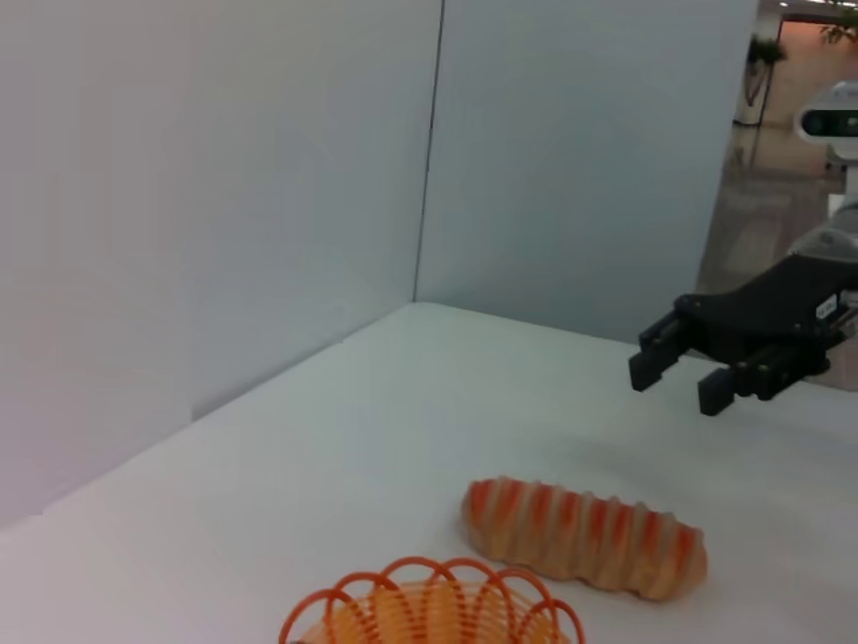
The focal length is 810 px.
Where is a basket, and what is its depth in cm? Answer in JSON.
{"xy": [426, 608], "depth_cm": 38.5}
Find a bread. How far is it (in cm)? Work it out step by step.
Location: (586, 538)
Opposite edges: (461, 510), (707, 566)
Size in pixels = √((707 - 461)² + (566 - 510)²) = 252 px
Physical size ≈ 13.9 cm
Distance from the camera = focal length · physical size / size in pixels = 810 · 13.9 / 252 = 44.7 cm
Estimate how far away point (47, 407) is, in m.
0.483
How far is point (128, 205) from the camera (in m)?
0.504
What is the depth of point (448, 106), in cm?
86.9
